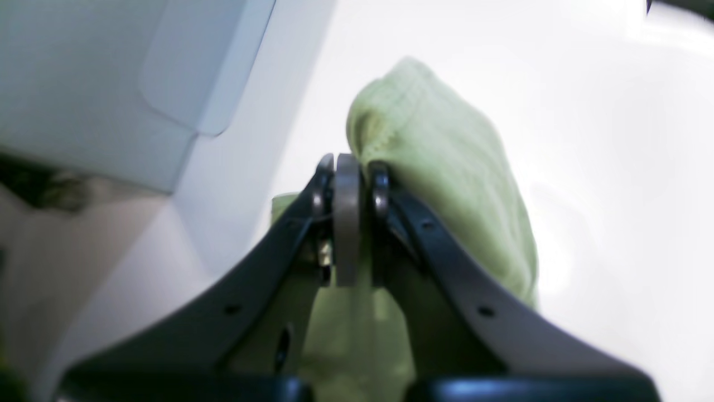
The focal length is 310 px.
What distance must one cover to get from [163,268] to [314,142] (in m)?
0.275

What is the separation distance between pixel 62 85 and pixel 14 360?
490 millimetres

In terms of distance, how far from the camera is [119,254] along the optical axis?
1.524ft

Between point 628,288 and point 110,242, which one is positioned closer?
point 628,288

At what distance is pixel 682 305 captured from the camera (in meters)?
0.217

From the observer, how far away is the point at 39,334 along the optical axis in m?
0.484

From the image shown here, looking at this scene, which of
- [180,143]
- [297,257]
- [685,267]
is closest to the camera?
[297,257]

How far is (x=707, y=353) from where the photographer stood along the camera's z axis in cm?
20.6

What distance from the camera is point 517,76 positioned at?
0.989 feet

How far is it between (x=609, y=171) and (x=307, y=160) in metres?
0.299

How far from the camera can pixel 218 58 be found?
446mm

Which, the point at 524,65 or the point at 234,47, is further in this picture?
the point at 234,47

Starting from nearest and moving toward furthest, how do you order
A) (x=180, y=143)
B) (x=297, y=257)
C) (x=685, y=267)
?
1. (x=297, y=257)
2. (x=685, y=267)
3. (x=180, y=143)

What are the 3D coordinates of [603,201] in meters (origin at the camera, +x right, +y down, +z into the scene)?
(0.202, 0.000, 0.249)

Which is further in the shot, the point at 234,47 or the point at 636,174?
the point at 234,47

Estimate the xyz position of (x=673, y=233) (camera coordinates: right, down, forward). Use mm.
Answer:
(239, 24, 228)

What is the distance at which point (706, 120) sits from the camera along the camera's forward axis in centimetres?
23.5

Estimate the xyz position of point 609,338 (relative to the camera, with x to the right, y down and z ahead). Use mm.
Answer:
(190, 103, 228)

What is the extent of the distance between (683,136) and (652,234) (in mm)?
84

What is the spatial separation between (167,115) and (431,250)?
0.460 meters

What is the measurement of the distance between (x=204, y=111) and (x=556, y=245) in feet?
1.552

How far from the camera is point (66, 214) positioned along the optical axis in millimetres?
551

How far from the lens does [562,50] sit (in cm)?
29.1
